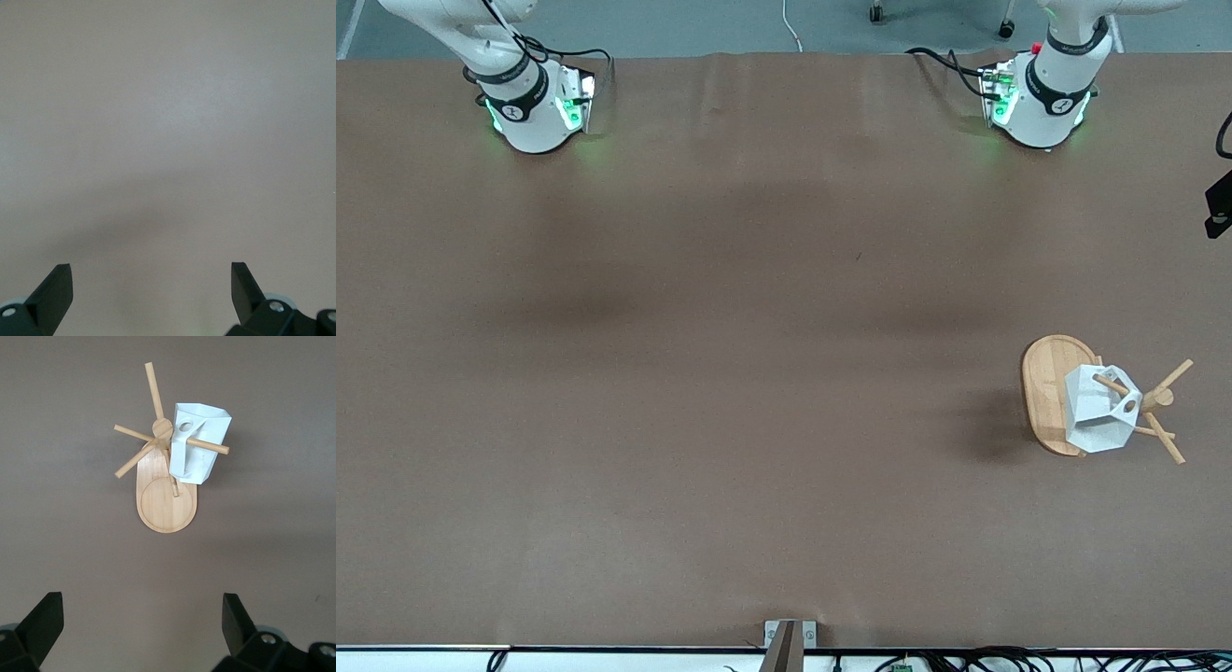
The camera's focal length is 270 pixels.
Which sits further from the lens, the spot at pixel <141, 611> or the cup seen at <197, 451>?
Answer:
the spot at pixel <141, 611>
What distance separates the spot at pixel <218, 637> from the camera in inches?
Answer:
25.9 inches
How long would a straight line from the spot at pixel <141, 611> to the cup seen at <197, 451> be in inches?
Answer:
17.7 inches
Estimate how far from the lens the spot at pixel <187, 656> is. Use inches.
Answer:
26.1 inches
